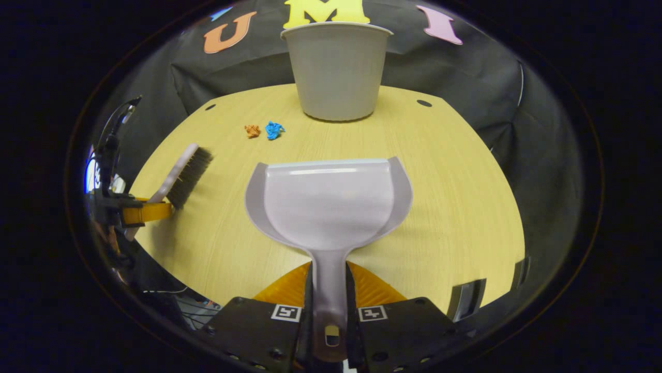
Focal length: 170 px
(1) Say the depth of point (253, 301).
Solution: 65mm.
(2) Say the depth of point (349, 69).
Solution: 228mm.
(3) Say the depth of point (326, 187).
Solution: 221mm.
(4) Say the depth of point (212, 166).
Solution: 289mm.
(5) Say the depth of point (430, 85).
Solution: 465mm.
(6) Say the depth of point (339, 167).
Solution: 231mm.
